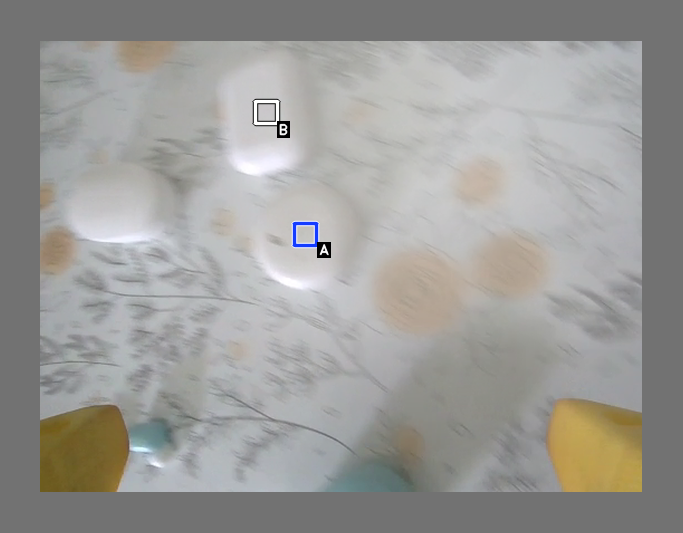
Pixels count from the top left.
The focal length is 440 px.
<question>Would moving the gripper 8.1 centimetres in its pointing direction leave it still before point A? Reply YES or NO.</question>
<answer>YES</answer>
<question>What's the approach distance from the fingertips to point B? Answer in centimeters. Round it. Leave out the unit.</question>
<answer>14</answer>
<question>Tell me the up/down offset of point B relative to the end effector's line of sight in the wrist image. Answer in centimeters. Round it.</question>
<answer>up: 5</answer>
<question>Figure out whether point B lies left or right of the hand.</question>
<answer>left</answer>
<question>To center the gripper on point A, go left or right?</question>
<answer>left</answer>
